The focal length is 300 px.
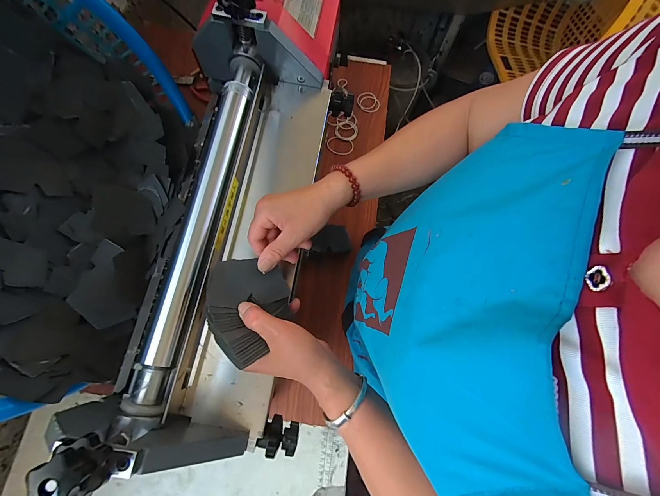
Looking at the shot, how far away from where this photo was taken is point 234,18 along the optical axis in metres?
0.397

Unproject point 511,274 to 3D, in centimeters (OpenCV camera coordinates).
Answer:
(10.9, 1.6, 18.0)

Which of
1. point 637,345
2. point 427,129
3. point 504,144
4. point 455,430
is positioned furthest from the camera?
point 427,129

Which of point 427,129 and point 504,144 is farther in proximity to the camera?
point 427,129

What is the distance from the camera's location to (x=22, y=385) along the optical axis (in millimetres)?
369

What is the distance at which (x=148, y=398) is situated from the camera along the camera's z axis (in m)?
0.321

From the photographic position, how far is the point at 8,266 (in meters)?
0.385

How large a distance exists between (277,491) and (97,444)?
1.213 feet

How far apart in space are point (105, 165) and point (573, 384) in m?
0.630

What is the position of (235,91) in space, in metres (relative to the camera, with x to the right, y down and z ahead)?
(-0.134, -0.222, 0.424)

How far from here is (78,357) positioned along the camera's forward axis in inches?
16.24

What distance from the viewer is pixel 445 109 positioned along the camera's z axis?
361 mm

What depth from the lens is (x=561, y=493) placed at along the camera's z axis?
136mm

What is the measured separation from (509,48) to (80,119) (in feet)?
4.993

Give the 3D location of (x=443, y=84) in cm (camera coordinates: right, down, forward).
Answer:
(53.3, -76.6, 139.9)

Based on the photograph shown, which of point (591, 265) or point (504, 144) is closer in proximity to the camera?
point (591, 265)

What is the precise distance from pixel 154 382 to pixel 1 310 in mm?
238

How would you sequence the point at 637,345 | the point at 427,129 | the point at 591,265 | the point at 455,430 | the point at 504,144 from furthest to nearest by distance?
the point at 427,129
the point at 504,144
the point at 455,430
the point at 591,265
the point at 637,345

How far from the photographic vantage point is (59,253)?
43.2cm

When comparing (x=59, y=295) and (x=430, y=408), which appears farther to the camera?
(x=59, y=295)

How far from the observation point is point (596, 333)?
0.145m

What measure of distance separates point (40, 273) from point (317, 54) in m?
0.536

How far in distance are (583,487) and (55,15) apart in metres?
0.695
